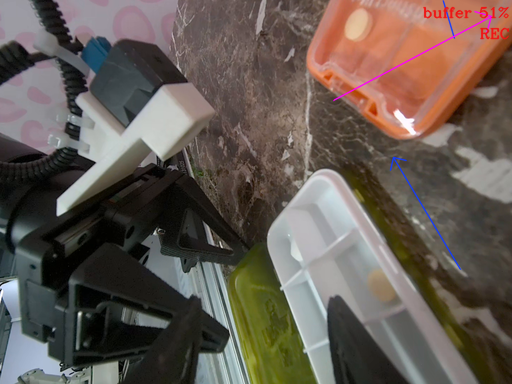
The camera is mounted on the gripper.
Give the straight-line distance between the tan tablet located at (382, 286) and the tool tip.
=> 2.0 inches.
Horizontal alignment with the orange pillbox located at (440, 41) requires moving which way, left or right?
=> Right.
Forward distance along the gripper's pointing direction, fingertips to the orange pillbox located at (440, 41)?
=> 1.0 inches.
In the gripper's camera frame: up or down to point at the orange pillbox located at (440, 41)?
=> Up.
